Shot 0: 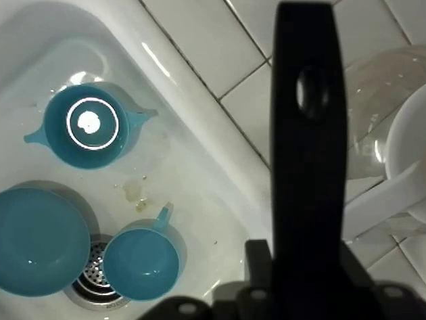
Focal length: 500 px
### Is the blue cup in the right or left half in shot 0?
left

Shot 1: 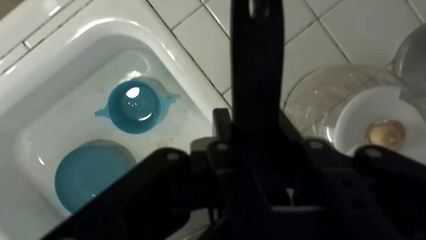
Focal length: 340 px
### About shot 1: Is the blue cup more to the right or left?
left

